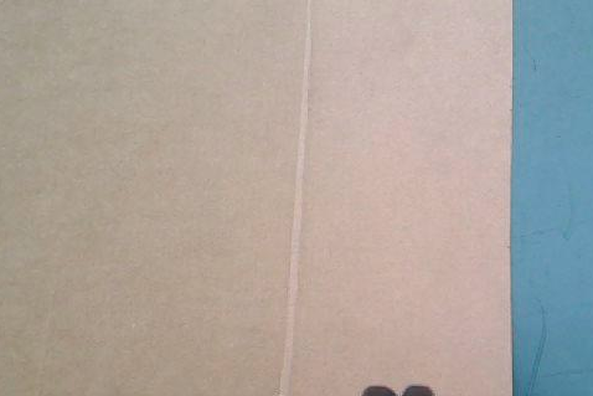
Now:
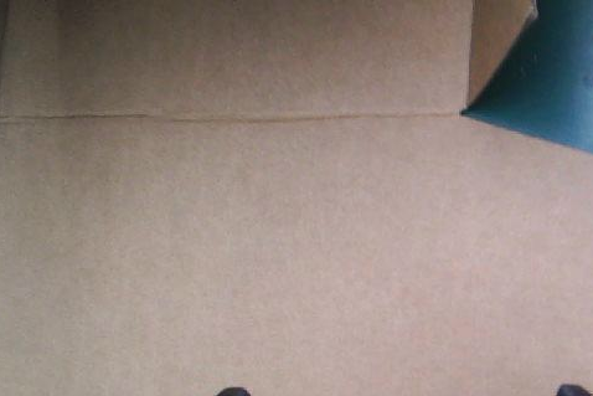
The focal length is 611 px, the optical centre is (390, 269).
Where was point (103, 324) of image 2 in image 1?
out of view
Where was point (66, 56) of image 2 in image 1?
out of view
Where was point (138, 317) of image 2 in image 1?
out of view
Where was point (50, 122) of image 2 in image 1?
out of view
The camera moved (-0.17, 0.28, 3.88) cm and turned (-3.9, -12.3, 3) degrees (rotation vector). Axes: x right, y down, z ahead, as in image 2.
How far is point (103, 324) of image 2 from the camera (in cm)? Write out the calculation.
In image 1: out of view, so can't triangulate
Depth ≈ 30.4 cm
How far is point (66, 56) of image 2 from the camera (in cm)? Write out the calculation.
In image 1: out of view, so can't triangulate
Depth ≈ 32.9 cm
